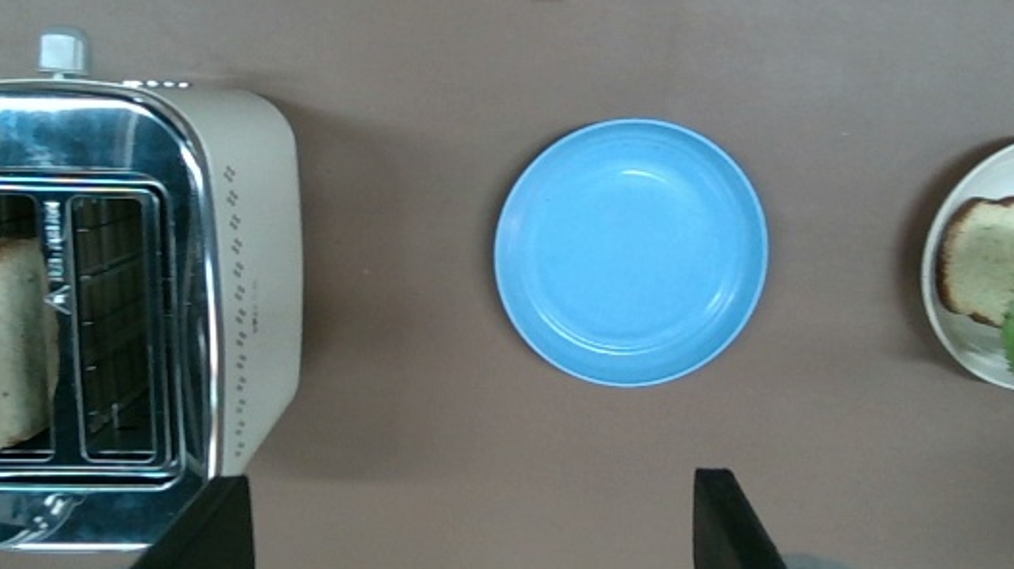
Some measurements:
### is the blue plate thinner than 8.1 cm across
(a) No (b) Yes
(a)

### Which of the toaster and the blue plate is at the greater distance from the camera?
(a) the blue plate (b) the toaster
(a)

